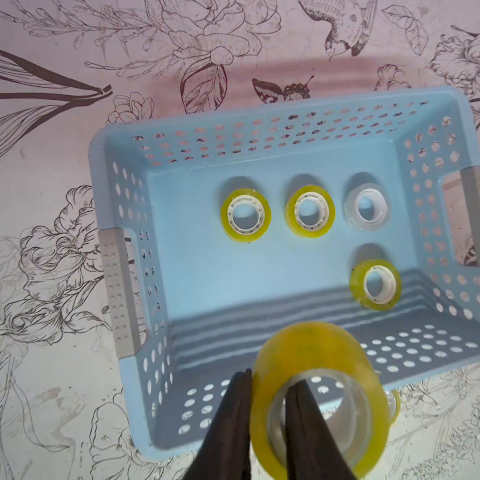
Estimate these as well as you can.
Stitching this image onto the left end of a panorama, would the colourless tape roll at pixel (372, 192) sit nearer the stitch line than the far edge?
yes

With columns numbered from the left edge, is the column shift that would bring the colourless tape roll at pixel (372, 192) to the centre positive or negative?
negative

